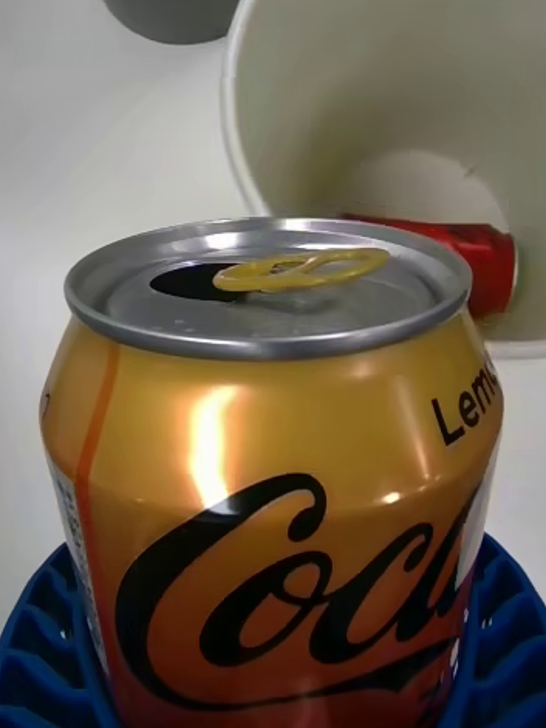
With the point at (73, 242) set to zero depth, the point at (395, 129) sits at -0.073 meters.
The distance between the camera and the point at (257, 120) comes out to 0.258 meters.
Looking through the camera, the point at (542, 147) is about 0.361 meters away.
